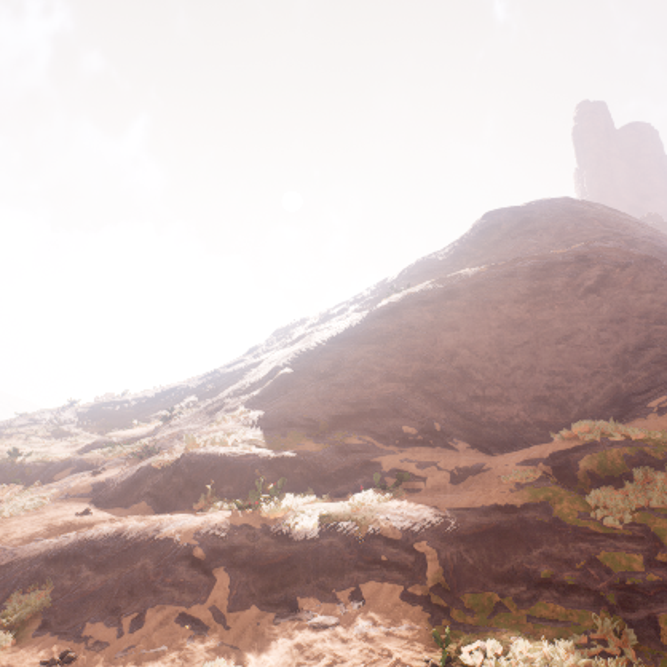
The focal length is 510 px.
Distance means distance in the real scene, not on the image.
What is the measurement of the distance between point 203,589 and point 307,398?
8315mm

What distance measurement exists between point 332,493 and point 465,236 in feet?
93.8

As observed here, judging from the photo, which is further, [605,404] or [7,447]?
[7,447]

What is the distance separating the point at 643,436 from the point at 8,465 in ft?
63.8

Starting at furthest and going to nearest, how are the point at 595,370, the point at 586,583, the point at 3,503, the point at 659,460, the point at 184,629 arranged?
the point at 3,503 > the point at 595,370 > the point at 659,460 > the point at 184,629 > the point at 586,583

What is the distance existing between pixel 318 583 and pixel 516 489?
337 centimetres

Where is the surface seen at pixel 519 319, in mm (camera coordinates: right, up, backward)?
(6255, 480, -16553)

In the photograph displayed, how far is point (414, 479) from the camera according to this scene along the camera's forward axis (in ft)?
34.4

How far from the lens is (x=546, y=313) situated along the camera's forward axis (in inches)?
645

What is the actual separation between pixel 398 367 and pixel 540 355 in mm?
4415

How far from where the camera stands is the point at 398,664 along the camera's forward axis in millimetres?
5590

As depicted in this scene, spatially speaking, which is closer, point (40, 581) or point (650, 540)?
point (650, 540)

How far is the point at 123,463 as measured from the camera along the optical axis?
1665 cm

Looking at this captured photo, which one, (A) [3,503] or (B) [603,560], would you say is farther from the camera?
(A) [3,503]

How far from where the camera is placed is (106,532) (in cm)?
981

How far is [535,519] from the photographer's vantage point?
7305 millimetres

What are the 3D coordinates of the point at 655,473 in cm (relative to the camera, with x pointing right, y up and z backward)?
(497, -213, -767)

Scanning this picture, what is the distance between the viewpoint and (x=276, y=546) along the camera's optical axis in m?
8.22

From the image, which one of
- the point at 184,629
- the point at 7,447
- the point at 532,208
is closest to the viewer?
the point at 184,629

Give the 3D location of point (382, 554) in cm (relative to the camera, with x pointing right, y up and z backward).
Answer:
(73, -308, -749)

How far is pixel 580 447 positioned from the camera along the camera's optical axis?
350 inches

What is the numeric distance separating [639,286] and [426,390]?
8013 millimetres

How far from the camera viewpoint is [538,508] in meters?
7.55
